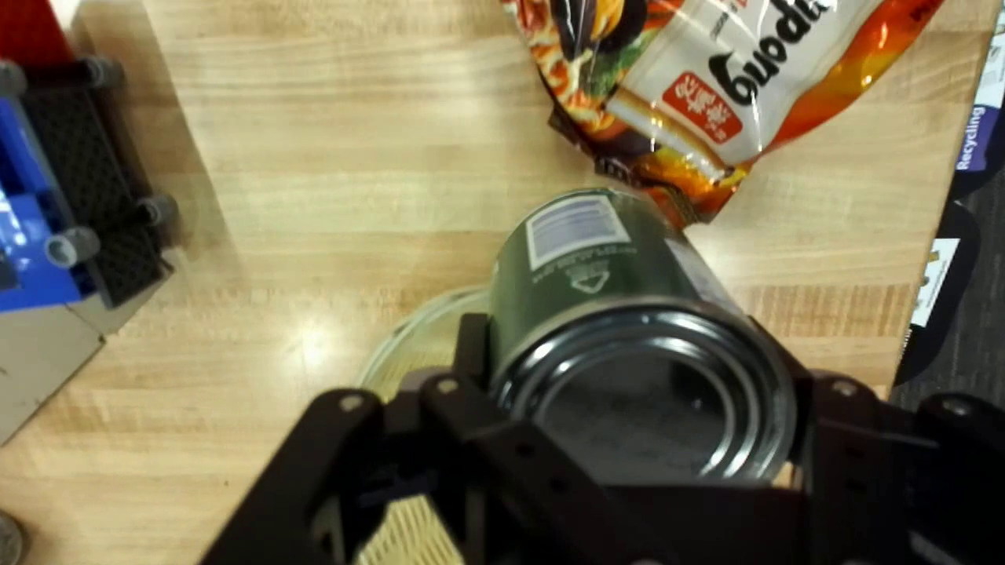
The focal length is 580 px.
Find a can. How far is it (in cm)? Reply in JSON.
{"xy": [633, 362], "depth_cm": 12.5}
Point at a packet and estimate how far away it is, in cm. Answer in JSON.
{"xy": [692, 81], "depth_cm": 19.3}
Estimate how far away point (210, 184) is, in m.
0.246
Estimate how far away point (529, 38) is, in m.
0.187
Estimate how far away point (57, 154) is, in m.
0.203
